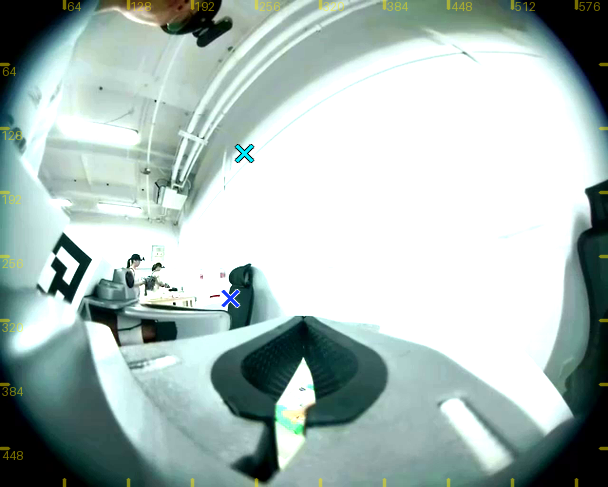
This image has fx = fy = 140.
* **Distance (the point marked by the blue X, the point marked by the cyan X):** 144 cm.
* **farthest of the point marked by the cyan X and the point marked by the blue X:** The point marked by the cyan X.
